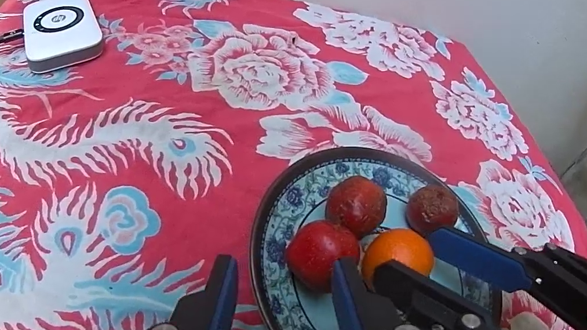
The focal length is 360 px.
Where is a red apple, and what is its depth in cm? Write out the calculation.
Position in the image: (312, 253)
Endpoints: (297, 278), (344, 227)
Span in the image = sqrt((344 - 297)**2 + (278 - 227)**2) = 69 px
Actual span ~ 2.9 cm
Distance from the camera = focal length * actual span / span in the image = 360 * 2.9 / 69 = 15.1 cm
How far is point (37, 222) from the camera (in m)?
0.142
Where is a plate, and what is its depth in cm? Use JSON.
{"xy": [298, 316], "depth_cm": 14.8}
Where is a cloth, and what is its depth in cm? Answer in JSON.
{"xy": [66, 203], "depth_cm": 15.4}
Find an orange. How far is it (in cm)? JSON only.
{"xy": [401, 245], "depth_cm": 15.4}
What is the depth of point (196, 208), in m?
0.174
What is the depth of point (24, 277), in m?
0.126
